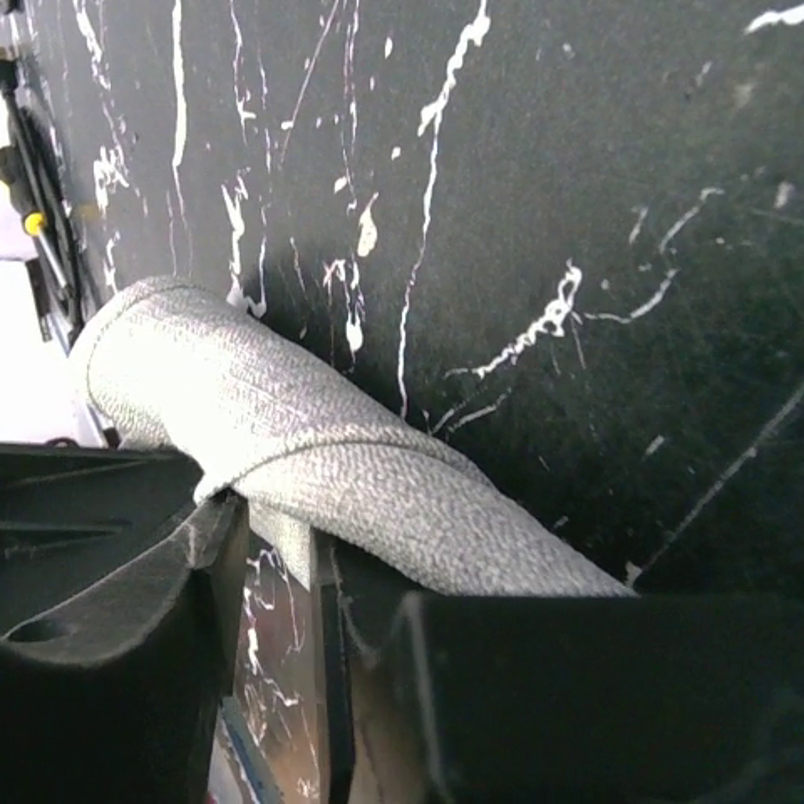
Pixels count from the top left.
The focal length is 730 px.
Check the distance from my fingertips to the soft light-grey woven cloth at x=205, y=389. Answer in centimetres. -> approximately 2.6cm
